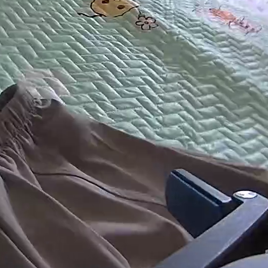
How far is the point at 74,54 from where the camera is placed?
39.0 cm

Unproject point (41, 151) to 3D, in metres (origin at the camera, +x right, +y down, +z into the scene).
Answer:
(-0.059, 0.012, 0.238)

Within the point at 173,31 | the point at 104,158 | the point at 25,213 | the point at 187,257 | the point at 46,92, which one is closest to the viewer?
the point at 187,257

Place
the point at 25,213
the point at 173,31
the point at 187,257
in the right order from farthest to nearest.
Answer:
the point at 173,31 → the point at 25,213 → the point at 187,257

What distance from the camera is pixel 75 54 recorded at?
39.0 cm

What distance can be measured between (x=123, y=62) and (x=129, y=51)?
29mm

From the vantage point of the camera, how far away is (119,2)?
21.11 inches

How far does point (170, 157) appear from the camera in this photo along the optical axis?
0.28 meters

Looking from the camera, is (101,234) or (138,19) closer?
(101,234)

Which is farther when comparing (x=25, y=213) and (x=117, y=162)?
(x=117, y=162)

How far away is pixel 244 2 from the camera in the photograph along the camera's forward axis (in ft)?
3.22

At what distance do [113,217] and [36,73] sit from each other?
180mm

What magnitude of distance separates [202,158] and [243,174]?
3.6cm

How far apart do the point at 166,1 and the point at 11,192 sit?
58.0 centimetres

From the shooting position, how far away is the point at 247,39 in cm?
65.7

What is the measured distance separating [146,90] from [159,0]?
1.110 feet

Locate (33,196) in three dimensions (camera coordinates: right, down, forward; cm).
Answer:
(-5.2, 3.4, 19.3)

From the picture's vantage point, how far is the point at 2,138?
8.72 inches

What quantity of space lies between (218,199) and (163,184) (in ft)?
0.48

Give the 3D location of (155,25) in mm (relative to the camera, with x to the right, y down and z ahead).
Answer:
(33, -149, 512)

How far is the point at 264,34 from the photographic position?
734 millimetres

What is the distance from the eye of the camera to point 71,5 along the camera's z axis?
50.0cm

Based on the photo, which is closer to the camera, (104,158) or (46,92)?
(104,158)
